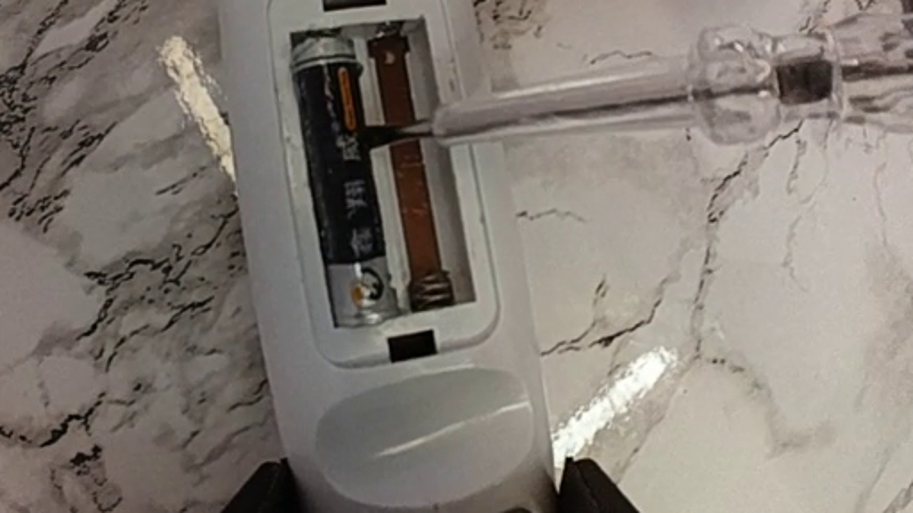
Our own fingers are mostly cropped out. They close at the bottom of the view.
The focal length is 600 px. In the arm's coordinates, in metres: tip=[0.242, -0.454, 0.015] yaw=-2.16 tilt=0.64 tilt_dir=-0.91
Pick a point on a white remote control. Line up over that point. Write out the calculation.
White remote control: at (420, 426)
Where the gripper would land: (428, 492)
Error right in the image ≈ -0.004 m
Error up in the image ≈ 0.015 m
Image right, in the arm's axes = (cos(yaw), sin(yaw)) = (cos(-2.16), sin(-2.16)) = (-0.556, -0.831)
Image up, in the arm's axes = (-sin(yaw), cos(yaw)) = (0.831, -0.556)
Move = error right × image right + error up × image up = -0.004 × (-0.556, -0.831) + 0.015 × (0.831, -0.556) = (0.015, -0.005) m
Goal = tip + move = (0.242, -0.454) + (0.015, -0.005) = (0.257, -0.459) m
Length of the move = √(0.015² + (-0.005)²) = 0.016 m
Lined up before the move (within 0.02 m)? 0.016 < 0.02, so yes
